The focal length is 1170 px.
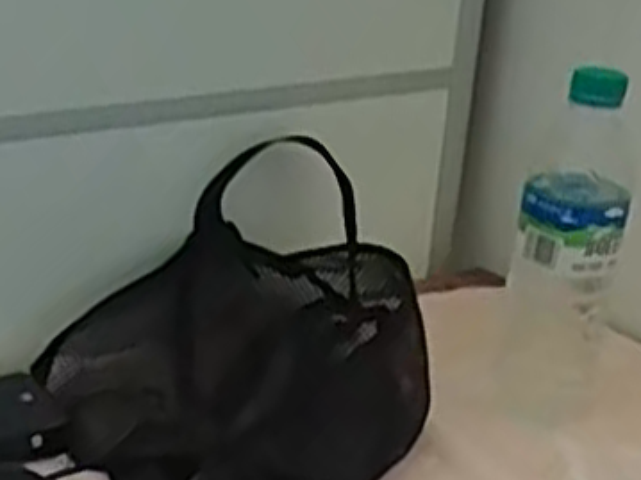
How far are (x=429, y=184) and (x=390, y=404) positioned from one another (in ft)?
1.08

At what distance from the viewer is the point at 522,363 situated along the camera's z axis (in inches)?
29.67

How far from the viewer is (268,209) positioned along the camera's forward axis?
833 mm

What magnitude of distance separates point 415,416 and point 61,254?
0.969ft

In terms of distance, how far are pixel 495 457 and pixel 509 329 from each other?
9.6 cm

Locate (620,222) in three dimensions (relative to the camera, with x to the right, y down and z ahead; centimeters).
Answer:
(18.0, -1.0, 72.6)

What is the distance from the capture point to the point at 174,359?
784 millimetres

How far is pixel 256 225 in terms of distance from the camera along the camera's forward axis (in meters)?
0.83

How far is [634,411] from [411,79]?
1.015ft

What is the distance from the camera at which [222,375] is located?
78.3cm

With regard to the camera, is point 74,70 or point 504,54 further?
point 504,54

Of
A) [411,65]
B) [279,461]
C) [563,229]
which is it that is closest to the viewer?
[279,461]

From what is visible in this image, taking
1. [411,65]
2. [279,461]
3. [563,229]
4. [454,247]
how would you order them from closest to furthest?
[279,461]
[563,229]
[411,65]
[454,247]

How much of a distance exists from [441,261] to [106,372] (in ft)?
1.18

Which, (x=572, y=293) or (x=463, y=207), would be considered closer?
(x=572, y=293)

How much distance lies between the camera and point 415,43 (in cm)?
90.6

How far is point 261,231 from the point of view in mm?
835

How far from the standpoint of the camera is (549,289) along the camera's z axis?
73.8 centimetres

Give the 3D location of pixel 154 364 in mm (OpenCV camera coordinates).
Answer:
(-109, 82, 760)

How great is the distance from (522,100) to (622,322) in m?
0.27

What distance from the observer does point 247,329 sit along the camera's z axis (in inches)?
31.74

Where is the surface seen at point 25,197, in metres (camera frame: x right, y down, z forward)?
(-0.191, -0.028, 0.748)

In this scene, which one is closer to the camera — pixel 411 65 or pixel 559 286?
pixel 559 286
